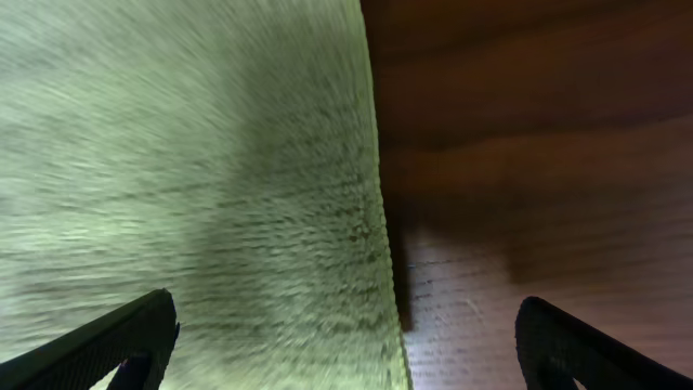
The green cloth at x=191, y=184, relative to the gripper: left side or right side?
Left
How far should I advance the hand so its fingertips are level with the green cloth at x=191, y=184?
Roughly 3.3 centimetres
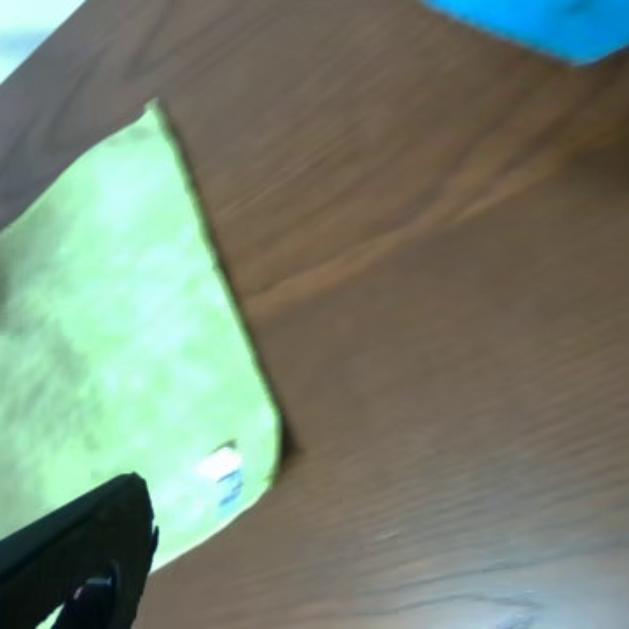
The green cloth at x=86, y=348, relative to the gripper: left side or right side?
Left
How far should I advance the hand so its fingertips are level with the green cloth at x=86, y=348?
Roughly 28.4 centimetres
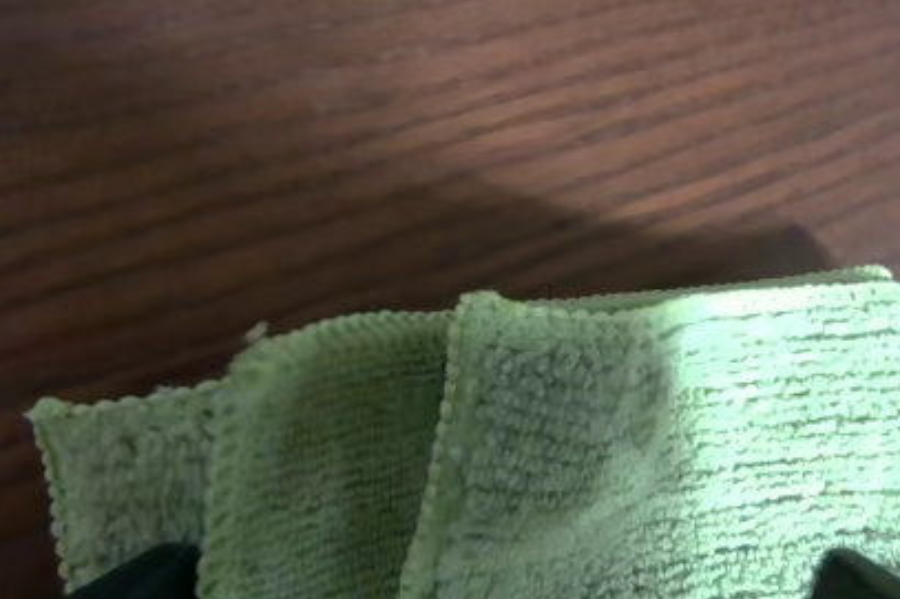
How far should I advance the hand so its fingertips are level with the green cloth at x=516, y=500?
Roughly 0.7 centimetres
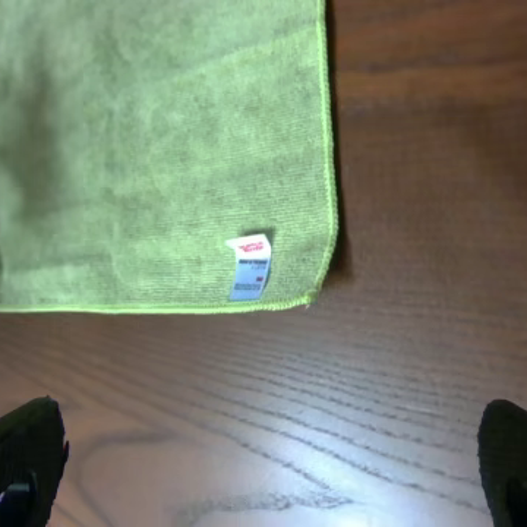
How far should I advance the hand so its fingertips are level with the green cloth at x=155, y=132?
Roughly 22.1 centimetres
